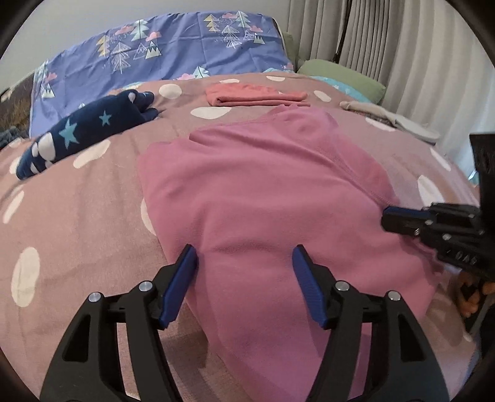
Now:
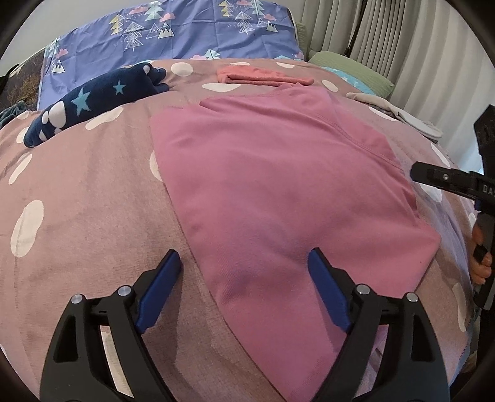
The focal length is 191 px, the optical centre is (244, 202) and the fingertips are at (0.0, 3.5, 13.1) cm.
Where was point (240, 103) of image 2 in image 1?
[233, 134]
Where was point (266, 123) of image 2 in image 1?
[261, 158]
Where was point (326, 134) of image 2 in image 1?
[326, 170]
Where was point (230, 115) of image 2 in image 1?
[221, 149]
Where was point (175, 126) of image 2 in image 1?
[163, 165]
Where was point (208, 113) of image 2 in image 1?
[198, 148]
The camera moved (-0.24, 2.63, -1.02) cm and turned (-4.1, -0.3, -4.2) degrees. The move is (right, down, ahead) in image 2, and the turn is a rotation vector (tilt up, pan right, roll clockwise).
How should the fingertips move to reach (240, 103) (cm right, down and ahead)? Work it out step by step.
Same point in image 1: (233, 134)
Lens distortion: too large to triangulate
Estimated depth ~ 20.2 cm
Right of the camera ~ -0.4 cm
Down from the camera ~ -11.5 cm
Offset = (right, down, depth) - fingertips = (-0.4, -11.5, 20.2) - (0.0, 3.5, 13.1) = (-0.4, -15.0, 7.1) cm
Between the fingers? no
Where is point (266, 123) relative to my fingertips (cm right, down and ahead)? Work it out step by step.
Same point in image 1: (261, 158)
Lens distortion: too large to triangulate
Estimated depth ~ 18.2 cm
Right of the camera ~ 2.3 cm
Down from the camera ~ -8.0 cm
Offset = (right, down, depth) - fingertips = (2.3, -8.0, 18.2) - (0.0, 3.5, 13.1) = (2.3, -11.5, 5.1) cm
Between the fingers? no
